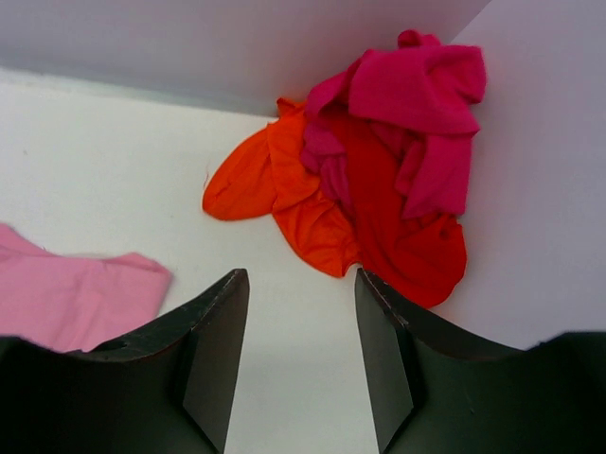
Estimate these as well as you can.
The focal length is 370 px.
[request] I'd like the distance from the camera to pixel x=408, y=325. (in metres) Digits only.
[reply] 0.086
[request] Checking: how far is pixel x=188, y=204 from my camera right now in metres? Digits only.
[reply] 0.486
[request] What's the range from the camera to pixel x=545, y=251 in metres? Digits only.
[reply] 0.379
